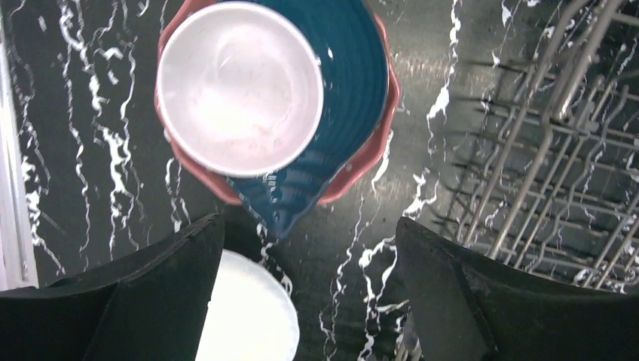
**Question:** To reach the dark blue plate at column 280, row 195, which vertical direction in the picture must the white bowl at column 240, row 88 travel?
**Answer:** down

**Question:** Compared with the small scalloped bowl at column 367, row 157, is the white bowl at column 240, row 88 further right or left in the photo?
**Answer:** left

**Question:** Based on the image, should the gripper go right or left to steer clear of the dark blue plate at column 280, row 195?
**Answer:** right

